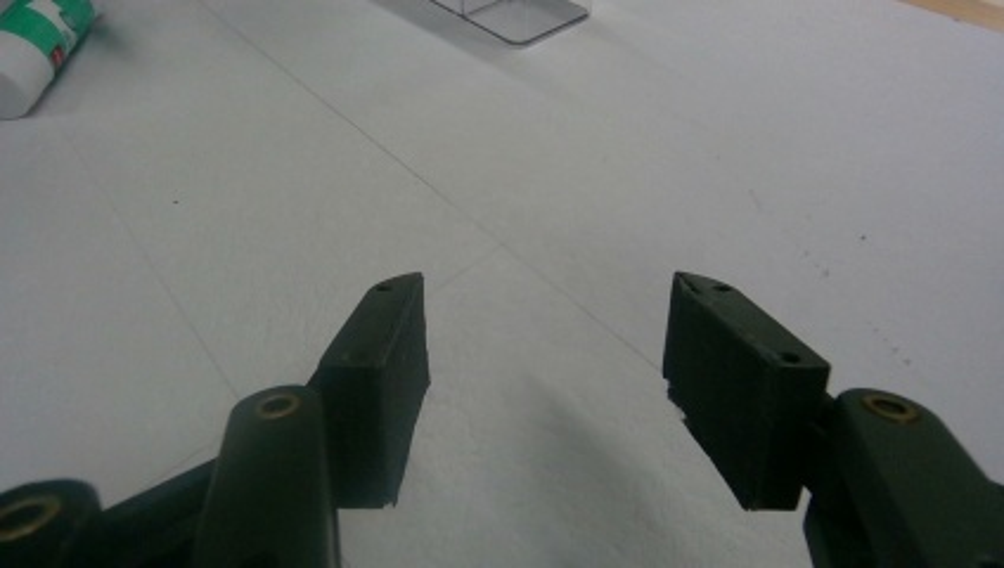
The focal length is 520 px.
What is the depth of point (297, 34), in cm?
26.7
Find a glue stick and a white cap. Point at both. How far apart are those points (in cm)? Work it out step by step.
Glue stick: pixel (43, 24), depth ~ 22.8 cm
White cap: pixel (27, 67), depth ~ 21.4 cm
Gap across the image ~ 2.5 cm
Depth gap = 22.8 - 21.4 = 1.4 cm
Straight-line distance = sqrt(gap across the image**2 + depth gap**2) = sqrt(2.5**2 + 1.4**2) = 2.9 cm
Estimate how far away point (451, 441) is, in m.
0.136
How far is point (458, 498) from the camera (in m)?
0.127
